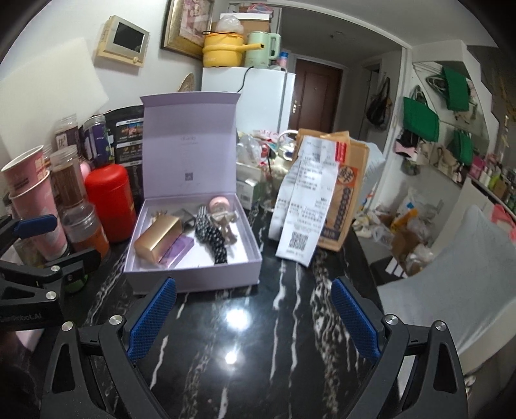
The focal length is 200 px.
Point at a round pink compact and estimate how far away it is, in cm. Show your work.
Location: (219, 204)
Edge pixels: (208, 205), (229, 203)
Span in pixels = √((229 - 208)² + (205 - 203)²) = 21 px
Actual span ≈ 4.8 cm
Distance from the camera = focal length · actual span / span in pixels = 200 · 4.8 / 21 = 45.7 cm
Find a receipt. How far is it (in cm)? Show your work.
Location: (307, 208)
Edge pixels: (283, 192), (329, 206)
Span in pixels = √((329 - 283)² + (206 - 192)²) = 48 px
Actual span ≈ 9.4 cm
Distance from the camera = focal length · actual span / span in pixels = 200 · 9.4 / 48 = 39.2 cm
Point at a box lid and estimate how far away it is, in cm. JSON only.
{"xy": [189, 153], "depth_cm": 42.1}
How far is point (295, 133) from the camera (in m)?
0.531
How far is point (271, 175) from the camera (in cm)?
53.5
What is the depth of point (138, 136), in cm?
38.1
